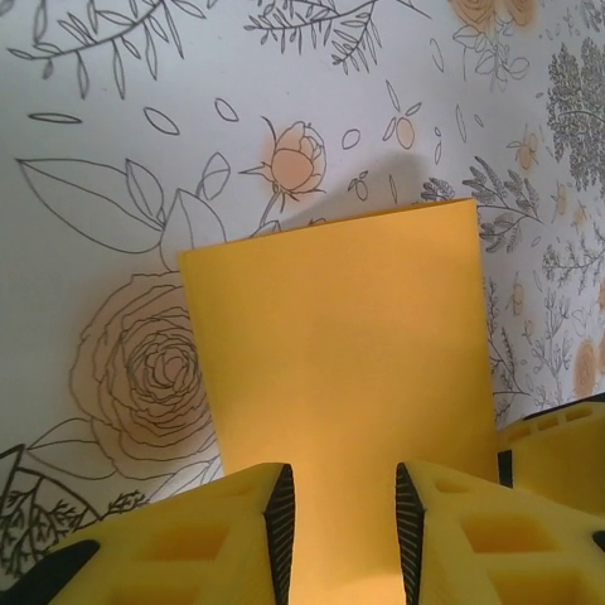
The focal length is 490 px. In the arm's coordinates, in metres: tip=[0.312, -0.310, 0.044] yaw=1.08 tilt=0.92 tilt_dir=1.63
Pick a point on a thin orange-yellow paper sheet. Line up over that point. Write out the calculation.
Thin orange-yellow paper sheet: at (340, 330)
Spot straight below the gripper: (257, 453)
Offset right in the picture ≈ 0.022 m
Offset up in the picture ≈ 0.027 m
Picture right, in the arm's axes = (cos(yaw), sin(yaw)) = (cos(1.08), sin(1.08)) = (0.471, 0.882)
Picture up, in the arm's axes = (-sin(yaw), cos(yaw)) = (-0.882, 0.471)
Move = offset right · picture right + offset up · picture up = 0.022 · (0.471, 0.882) + 0.027 · (-0.882, 0.471) = (-0.013, 0.032) m
Goal = tip + move = (0.312, -0.310) + (-0.013, 0.032) = (0.299, -0.278) m
Length of the move = √((-0.013)² + 0.032²) = 0.035 m
Lined up before the move (within 0.02 m)? 0.035 ≥ 0.02, so no
